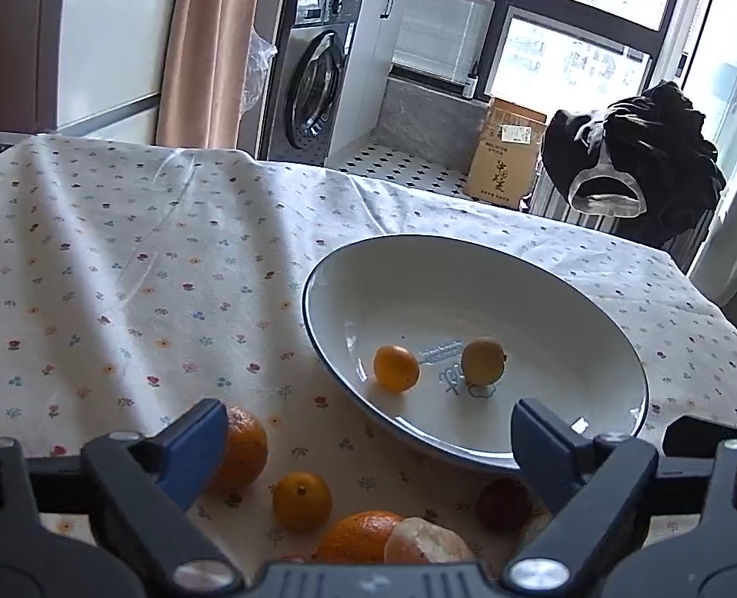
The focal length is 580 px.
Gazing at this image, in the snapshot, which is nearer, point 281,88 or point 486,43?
point 281,88

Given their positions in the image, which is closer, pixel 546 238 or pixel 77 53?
pixel 546 238

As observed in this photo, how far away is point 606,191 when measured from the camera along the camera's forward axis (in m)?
1.202

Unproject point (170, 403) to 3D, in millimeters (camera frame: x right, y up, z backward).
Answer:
(-98, -52, -269)

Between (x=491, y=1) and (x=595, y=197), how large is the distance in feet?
5.876

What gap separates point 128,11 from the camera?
91.8cm

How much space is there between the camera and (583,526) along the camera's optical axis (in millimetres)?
70

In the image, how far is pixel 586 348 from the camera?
0.354m

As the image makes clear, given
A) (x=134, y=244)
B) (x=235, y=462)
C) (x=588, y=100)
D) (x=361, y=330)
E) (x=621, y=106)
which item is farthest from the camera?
(x=588, y=100)

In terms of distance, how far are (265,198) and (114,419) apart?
25.3 centimetres

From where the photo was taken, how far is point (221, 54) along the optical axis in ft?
3.882

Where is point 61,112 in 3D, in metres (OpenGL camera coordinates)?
(-0.543, 0.322, -0.863)

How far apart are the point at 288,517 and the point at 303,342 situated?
11.8 cm

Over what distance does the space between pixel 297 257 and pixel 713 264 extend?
1242 mm

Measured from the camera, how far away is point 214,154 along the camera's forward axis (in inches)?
21.06

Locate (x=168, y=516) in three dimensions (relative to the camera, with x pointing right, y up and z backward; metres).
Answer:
(-0.028, -0.031, -0.072)

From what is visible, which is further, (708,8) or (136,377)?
(708,8)

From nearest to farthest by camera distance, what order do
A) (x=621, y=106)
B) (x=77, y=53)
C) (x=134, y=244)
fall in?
(x=134, y=244)
(x=77, y=53)
(x=621, y=106)

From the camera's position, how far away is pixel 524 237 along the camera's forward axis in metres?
0.533

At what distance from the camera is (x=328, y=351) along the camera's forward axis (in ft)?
0.927

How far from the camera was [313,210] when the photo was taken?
48.0 centimetres

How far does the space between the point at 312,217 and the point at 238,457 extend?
0.276 metres

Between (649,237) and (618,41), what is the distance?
1.719 meters
